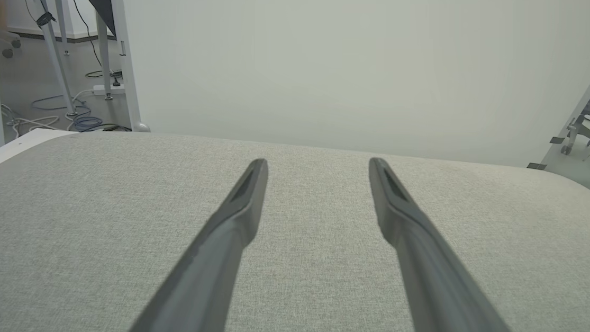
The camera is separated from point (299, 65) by 627 millimetres.
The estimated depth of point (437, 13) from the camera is 542 millimetres.
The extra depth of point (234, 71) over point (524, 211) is 266 millimetres.
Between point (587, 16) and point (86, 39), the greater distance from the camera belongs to point (86, 39).
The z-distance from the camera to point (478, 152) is 730 millimetres.
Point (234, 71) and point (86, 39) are 2770 millimetres apart.
